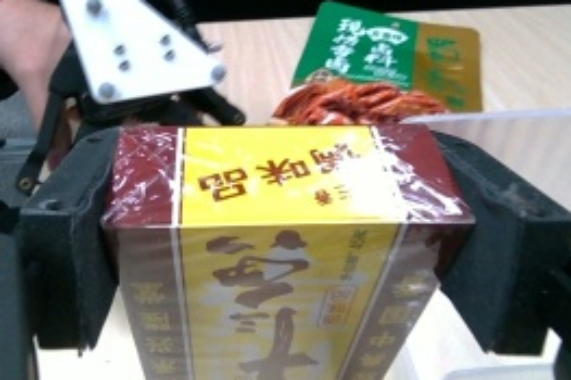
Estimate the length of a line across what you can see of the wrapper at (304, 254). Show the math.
True size ~ 5.9 cm
Edge pixels: (116, 256), (455, 253)
Size in pixels = sqrt((455 - 116)**2 + (256 - 253)**2) = 339 px
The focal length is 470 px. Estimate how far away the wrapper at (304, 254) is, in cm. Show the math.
Distance from the camera = focal length * true size / size in pixels = 470 * 5.9 / 339 = 8.2 cm
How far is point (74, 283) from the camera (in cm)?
7.0
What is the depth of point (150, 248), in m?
0.08
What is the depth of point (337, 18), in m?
0.50
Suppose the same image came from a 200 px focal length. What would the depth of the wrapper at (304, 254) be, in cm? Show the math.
Distance from the camera = focal length * true size / size in pixels = 200 * 5.9 / 339 = 3.5 cm
